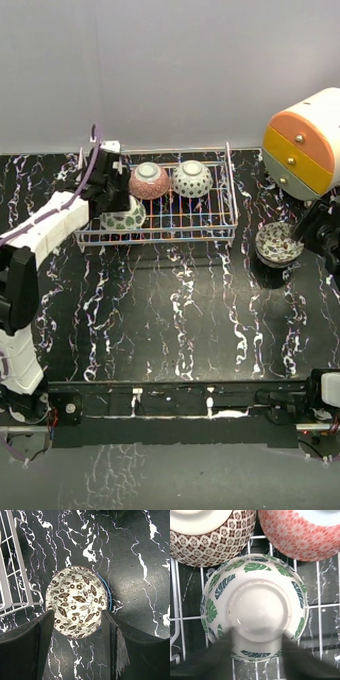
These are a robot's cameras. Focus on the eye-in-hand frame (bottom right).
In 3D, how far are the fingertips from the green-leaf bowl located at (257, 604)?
1.1 inches

